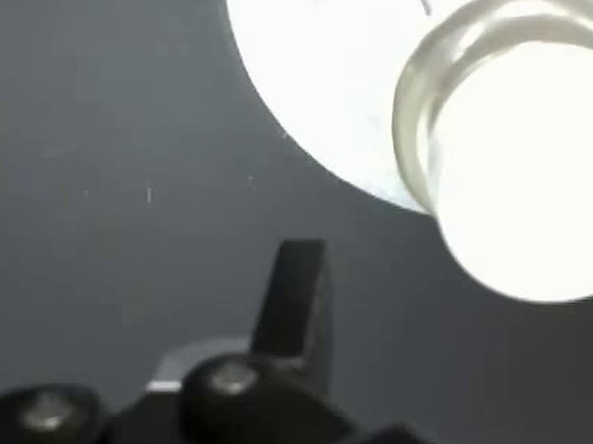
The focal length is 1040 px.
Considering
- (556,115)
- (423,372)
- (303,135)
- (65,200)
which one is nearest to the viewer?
(556,115)

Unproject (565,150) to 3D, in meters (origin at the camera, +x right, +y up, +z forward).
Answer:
(0.041, 0.011, 0.155)

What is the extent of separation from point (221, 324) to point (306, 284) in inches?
7.63

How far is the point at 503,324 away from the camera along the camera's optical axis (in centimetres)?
33.2

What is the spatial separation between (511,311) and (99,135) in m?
0.138

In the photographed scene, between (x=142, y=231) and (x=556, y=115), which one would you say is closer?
(x=556, y=115)

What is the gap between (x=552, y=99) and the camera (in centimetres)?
15.6

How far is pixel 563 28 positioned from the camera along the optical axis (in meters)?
0.166

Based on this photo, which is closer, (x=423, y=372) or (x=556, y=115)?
(x=556, y=115)

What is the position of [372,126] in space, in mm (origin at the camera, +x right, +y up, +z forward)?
(20, 25, 273)

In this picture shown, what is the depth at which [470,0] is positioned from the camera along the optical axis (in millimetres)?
175

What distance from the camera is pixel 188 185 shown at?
0.305m

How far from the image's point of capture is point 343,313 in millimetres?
328

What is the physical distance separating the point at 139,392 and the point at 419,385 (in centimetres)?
9.0

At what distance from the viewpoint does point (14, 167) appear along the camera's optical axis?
0.987 feet

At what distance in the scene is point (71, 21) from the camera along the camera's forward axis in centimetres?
28.0

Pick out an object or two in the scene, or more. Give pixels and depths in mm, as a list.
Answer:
- white-capped cylindrical bottle [545, 122]: 156 mm

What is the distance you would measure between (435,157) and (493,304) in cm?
16.7
